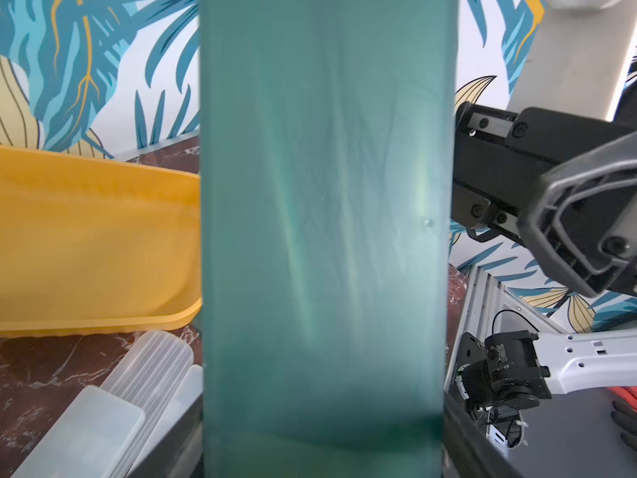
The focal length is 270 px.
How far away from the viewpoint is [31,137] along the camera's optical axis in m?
0.42

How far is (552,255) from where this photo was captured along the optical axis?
9.7cm

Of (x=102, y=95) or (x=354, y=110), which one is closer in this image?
(x=354, y=110)

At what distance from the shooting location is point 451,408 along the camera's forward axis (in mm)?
77

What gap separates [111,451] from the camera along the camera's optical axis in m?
0.27

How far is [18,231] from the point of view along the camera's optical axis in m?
0.39

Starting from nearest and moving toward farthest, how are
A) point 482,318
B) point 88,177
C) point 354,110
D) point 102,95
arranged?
point 354,110 → point 88,177 → point 102,95 → point 482,318

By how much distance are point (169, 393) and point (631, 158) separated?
429 millimetres

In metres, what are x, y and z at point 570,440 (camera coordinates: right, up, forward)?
(0.451, -0.338, 0.472)

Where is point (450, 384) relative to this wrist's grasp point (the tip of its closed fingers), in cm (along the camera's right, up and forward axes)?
(22.9, -18.8, 36.7)

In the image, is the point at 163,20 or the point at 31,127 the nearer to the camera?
the point at 31,127

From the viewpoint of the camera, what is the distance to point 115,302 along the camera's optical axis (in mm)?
377

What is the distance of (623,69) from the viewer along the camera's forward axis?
0.12 meters

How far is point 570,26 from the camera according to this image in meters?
0.14

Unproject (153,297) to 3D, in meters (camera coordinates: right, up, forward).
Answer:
(-0.241, -0.080, 0.397)

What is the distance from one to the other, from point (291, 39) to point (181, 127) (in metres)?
0.69

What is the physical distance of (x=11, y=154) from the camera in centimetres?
38.3

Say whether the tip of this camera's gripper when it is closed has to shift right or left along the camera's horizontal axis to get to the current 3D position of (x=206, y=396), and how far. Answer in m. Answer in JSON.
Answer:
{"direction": "left", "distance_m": 0.029}

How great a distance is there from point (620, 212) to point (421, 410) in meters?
0.11

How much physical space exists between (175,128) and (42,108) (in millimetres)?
238

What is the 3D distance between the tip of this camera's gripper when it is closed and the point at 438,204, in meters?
0.07

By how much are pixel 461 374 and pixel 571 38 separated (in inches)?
18.68

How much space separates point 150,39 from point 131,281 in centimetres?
40.0

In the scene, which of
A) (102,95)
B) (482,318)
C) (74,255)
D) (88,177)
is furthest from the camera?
(482,318)

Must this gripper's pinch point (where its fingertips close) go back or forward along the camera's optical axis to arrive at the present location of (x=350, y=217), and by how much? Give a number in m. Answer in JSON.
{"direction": "back", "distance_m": 0.031}

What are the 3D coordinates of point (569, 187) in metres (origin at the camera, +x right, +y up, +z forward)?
(0.080, 0.015, 0.083)

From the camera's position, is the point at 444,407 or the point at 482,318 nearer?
the point at 444,407
